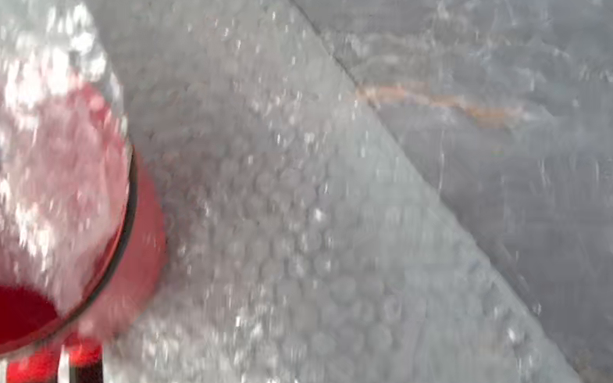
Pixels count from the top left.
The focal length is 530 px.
Next: depth of the spot at column 520, row 38 minus depth of the spot at column 56, row 48. Measure in mm. Format: JSON
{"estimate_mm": 138}

From this vantage point, how far off is the spot at column 27, row 251? Measure in mm. Format: JSON
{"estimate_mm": 154}

The spot at column 516, row 112 is less than 500 millimetres from camera, true? Format: JSON
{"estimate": true}

